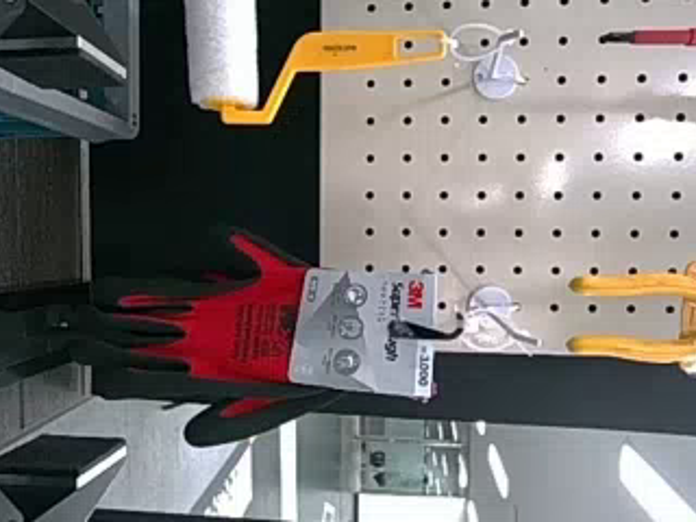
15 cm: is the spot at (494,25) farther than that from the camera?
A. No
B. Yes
B.
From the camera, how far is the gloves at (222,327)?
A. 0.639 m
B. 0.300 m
B.
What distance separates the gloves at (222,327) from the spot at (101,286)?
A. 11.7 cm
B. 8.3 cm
B.
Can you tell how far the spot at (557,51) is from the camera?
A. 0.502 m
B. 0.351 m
B.
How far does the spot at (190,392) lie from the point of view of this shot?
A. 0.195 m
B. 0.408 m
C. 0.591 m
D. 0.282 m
D.
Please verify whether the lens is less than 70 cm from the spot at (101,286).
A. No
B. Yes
B.
